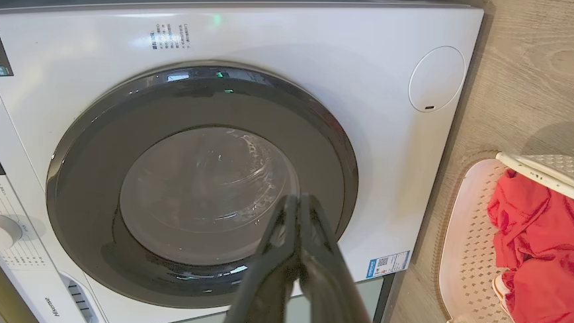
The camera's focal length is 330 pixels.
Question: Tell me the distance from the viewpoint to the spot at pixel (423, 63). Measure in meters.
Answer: ~0.523 metres.

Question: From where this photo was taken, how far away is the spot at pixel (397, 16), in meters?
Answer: ~0.473 metres.

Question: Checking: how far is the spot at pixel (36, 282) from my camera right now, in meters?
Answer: ~0.565 metres.

